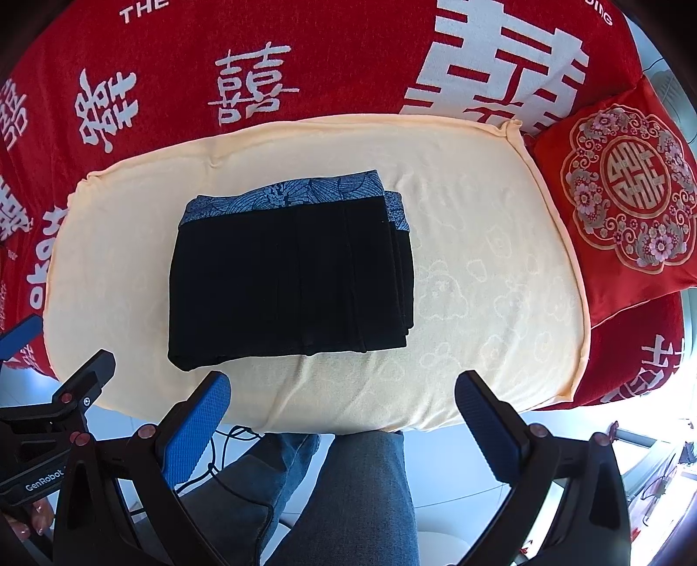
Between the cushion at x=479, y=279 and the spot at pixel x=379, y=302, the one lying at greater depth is the cushion at x=479, y=279.
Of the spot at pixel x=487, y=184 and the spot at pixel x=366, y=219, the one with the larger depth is the spot at pixel x=487, y=184.
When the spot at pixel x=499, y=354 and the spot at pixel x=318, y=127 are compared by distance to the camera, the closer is the spot at pixel x=499, y=354.
